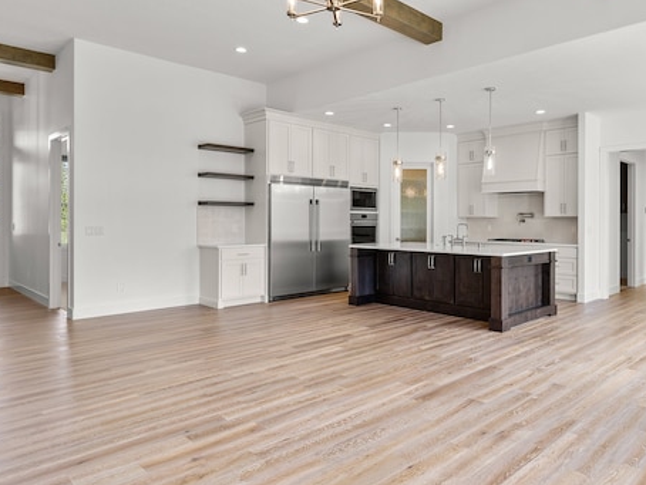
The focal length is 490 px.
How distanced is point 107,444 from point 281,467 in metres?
0.99

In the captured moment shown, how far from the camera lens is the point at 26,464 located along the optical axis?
256 cm

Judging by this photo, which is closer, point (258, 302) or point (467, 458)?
point (467, 458)

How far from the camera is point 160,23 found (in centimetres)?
536

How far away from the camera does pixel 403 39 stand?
5.63 metres

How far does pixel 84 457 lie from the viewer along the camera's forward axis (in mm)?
2624

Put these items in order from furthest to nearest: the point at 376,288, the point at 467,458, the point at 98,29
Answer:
the point at 376,288
the point at 98,29
the point at 467,458

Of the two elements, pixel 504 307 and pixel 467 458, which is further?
pixel 504 307

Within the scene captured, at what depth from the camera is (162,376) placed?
3.89 metres

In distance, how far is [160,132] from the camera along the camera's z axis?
6721mm

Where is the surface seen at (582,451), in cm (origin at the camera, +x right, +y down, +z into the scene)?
(135, 108, 257)

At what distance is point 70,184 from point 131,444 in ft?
14.1

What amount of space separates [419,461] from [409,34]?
4218mm

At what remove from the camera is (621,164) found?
9.06m

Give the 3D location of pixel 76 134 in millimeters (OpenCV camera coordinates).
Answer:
(-2971, -1314, 6037)

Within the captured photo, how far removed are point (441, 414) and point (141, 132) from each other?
5.32m

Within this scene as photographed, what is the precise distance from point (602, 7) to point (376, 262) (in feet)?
13.6

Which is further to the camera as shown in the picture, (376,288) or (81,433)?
(376,288)

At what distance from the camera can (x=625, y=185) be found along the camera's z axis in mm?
9326

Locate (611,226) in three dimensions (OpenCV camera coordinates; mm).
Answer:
(4680, -258, 7823)

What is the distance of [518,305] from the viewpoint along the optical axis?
221 inches

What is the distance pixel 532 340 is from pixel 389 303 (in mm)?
2343

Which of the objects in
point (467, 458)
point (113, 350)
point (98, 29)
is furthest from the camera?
point (98, 29)
